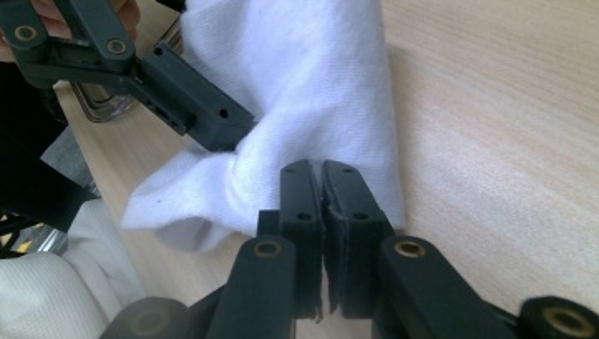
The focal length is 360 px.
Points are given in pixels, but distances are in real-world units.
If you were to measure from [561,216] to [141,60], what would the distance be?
12.5 centimetres

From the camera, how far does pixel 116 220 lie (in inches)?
7.05

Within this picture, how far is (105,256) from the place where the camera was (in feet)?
0.939

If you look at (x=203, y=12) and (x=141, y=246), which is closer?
(x=203, y=12)

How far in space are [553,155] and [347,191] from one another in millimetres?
62

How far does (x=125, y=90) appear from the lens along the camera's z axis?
0.377ft

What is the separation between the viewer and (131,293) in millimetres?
254

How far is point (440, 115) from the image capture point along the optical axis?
12.1 cm

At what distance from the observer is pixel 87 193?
0.466 m

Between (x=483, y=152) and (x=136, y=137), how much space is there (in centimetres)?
17.1

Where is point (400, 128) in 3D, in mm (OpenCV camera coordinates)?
(35, -14, 126)

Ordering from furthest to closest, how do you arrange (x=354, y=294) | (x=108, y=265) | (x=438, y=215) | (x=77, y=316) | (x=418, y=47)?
(x=108, y=265)
(x=77, y=316)
(x=418, y=47)
(x=438, y=215)
(x=354, y=294)

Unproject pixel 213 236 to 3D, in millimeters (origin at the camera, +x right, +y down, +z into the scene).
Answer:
(-30, 24, 126)

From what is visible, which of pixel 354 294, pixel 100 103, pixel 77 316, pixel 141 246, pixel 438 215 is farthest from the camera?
pixel 77 316

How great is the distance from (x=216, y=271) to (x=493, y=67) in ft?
0.396

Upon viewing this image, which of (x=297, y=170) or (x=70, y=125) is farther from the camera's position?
(x=70, y=125)

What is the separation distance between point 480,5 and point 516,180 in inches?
2.57

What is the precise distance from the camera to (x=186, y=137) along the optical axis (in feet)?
0.581

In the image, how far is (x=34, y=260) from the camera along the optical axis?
28.1cm

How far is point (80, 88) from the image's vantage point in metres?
0.235

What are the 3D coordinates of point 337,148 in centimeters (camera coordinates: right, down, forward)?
(1.0, -0.6, 9.8)

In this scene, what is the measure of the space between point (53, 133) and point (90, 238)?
129.5 cm

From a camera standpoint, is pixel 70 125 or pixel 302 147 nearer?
pixel 302 147
